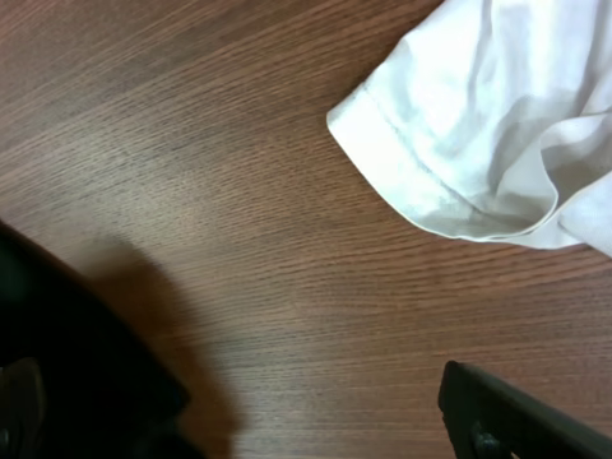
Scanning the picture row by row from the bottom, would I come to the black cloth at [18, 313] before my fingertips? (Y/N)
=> N.
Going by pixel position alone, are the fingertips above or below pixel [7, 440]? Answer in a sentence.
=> In the picture, the fingertips are above pixel [7, 440].
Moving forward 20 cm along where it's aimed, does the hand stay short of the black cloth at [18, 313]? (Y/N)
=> N
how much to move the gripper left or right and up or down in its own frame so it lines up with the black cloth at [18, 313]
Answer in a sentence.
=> Move 16.4 cm to the left and 10.2 cm down.
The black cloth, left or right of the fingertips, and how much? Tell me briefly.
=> About 16.4 cm to the left.
